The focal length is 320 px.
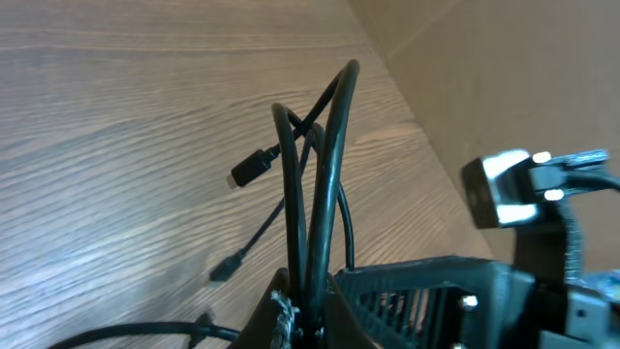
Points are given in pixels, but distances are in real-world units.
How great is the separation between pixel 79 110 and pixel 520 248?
412 mm

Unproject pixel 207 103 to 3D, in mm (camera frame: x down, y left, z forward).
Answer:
(-98, 141, 429)

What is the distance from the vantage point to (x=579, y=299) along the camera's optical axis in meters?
0.119

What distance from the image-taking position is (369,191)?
55.5 centimetres

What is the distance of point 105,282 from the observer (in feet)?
0.952

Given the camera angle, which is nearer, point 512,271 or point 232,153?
point 512,271

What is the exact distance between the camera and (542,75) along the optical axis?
563 millimetres

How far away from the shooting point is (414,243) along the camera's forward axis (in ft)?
1.877

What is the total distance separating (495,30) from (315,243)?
26.97 inches

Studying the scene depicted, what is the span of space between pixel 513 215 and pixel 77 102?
40.7cm

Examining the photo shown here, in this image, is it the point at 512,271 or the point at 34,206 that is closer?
the point at 512,271

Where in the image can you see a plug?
(254,168)

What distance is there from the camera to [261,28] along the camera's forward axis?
0.551 m

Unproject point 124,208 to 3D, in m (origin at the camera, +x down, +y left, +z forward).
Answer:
(0.035, 0.192, 0.322)

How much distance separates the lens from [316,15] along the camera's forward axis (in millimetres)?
669

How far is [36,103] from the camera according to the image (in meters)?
0.311

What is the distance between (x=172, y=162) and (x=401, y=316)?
1.033ft

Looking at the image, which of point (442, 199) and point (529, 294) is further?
point (442, 199)
